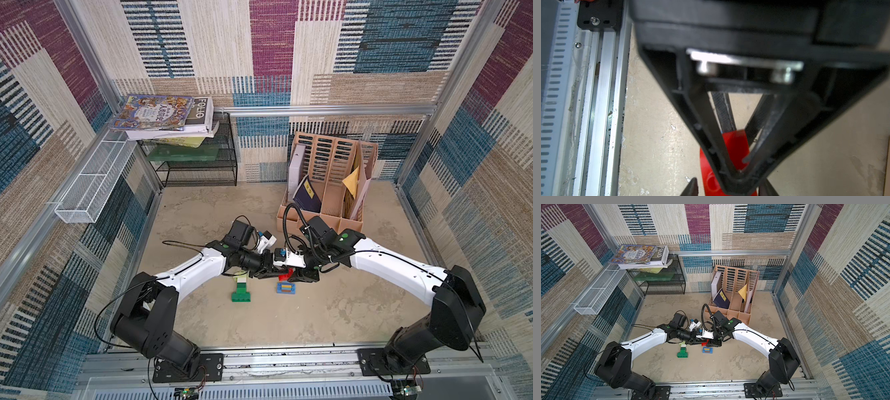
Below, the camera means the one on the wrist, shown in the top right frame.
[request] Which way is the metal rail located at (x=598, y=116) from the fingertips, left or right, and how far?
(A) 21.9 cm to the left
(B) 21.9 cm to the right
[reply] (A) 21.9 cm to the left
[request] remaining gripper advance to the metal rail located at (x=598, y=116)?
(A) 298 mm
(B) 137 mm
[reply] (B) 137 mm
